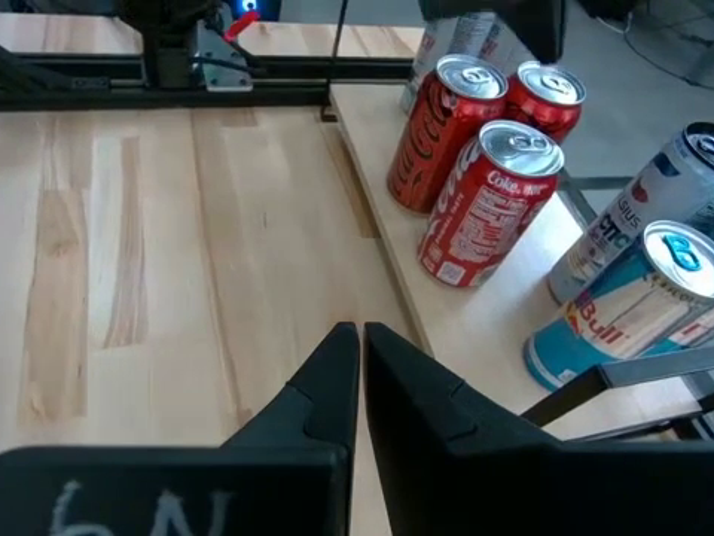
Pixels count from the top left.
Q1. camera to the point at 637,57 longer than camera to the point at 240,289? Return JSON.
A1. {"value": true}

Q2. Tell me how far into the scene the point at 283,237 sits, measured from the camera. Answer in cm. Return JSON.
A2. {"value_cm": 44.6}

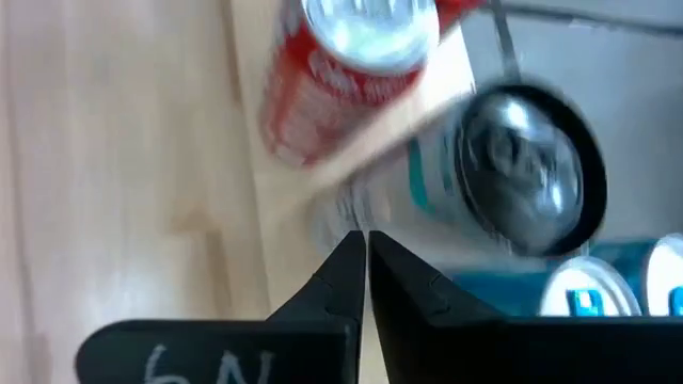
Q3. camera to the point at 628,85 longer than camera to the point at 254,292? Return JSON.
A3. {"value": true}

Q4. Tell me how far into the scene the point at 254,276 sits, measured from the camera. Answer in cm. Return JSON.
A4. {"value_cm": 25.7}

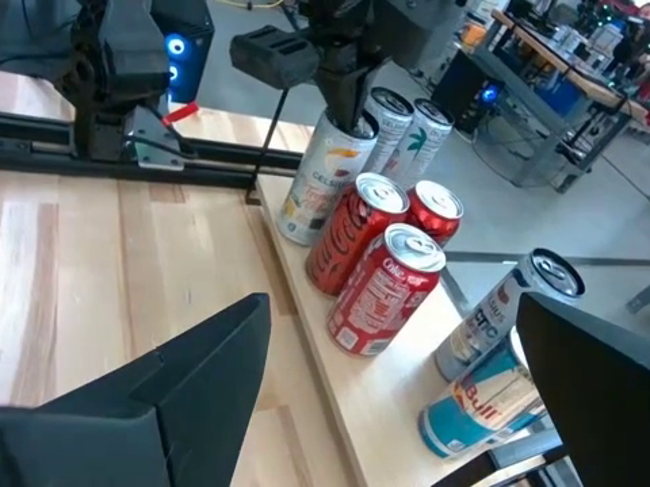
Q5. camera to the point at 294,114 longer than camera to the point at 517,99? Return JSON.
A5. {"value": false}

Q6. Tell me how far into the scene the point at 389,296 sits, measured from the camera. Answer in cm. Return JSON.
A6. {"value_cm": 35.8}

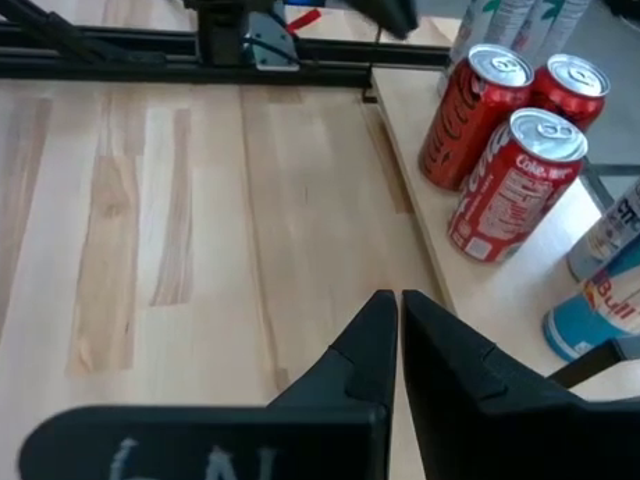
Q7. camera to the point at 63,41 longer than camera to the point at 466,313? Return JSON.
A7. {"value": true}

Q8. Tell me how far into the scene the point at 93,285 sits, measured from the camera. Answer in cm. Return JSON.
A8. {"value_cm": 37.7}

